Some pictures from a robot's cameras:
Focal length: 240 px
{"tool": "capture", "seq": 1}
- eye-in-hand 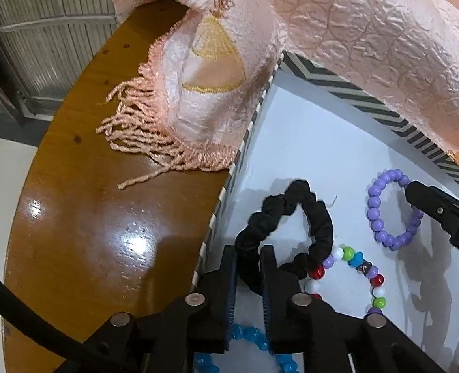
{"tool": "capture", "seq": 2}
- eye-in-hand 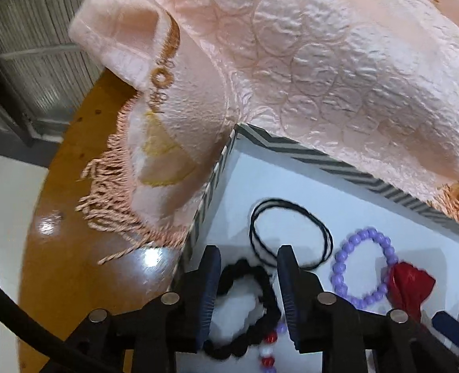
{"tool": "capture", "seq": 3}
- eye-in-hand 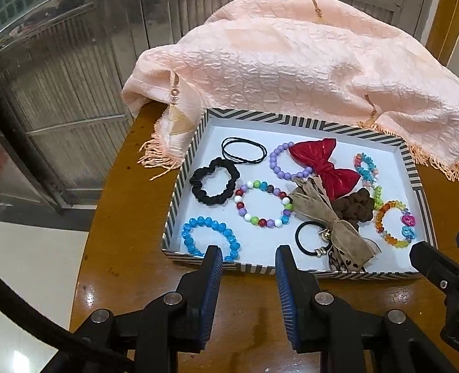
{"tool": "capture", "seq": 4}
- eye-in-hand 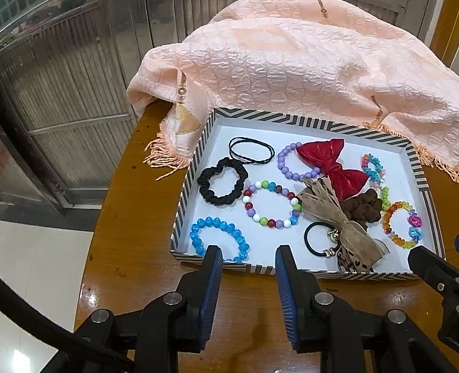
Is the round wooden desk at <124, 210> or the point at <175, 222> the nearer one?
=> The point at <175, 222>.
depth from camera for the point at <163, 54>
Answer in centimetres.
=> 33.8 centimetres.
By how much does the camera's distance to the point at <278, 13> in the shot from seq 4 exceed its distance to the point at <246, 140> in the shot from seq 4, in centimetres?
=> 8.9 centimetres.
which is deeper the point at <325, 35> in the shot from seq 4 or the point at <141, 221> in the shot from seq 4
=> The point at <325, 35> in the shot from seq 4.
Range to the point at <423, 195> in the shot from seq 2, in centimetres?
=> 20.7 centimetres.
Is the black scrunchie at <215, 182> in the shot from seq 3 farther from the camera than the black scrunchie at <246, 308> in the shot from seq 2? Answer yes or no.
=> Yes.
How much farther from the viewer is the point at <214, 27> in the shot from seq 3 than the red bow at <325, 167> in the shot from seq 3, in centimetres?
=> 10.3 centimetres.
